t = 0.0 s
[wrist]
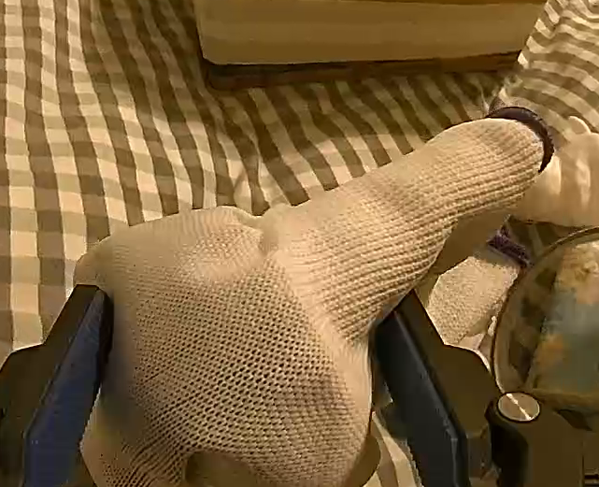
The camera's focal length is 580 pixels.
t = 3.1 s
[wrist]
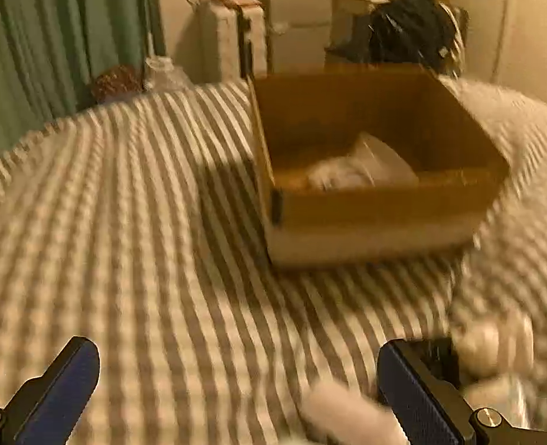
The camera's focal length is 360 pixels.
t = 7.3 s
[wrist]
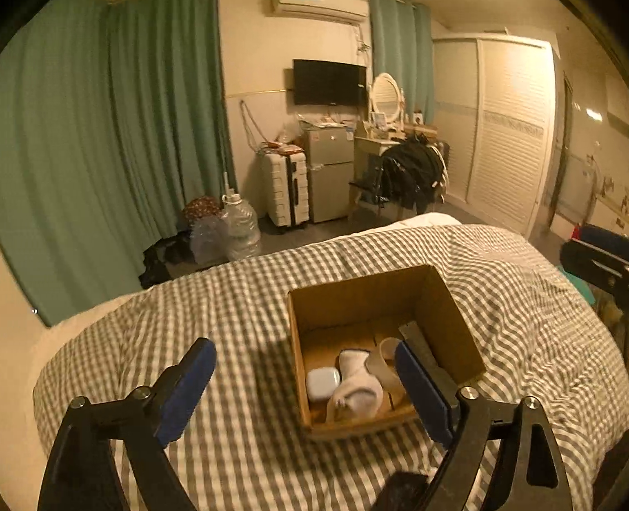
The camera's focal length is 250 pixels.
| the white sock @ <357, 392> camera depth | 23.4 cm. |
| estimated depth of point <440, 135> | 236.1 cm. |
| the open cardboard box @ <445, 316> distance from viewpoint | 30.7 cm. |
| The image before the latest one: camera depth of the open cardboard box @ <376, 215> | 26.3 cm. |
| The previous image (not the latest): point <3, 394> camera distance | 12.7 cm. |
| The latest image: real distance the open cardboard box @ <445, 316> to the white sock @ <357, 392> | 16.5 cm. |
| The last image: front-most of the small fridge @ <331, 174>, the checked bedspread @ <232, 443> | The checked bedspread. |
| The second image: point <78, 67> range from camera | 182.5 cm. |
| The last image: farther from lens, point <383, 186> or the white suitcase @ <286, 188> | The white suitcase @ <286, 188>. |
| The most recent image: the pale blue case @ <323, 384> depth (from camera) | 29.8 cm. |
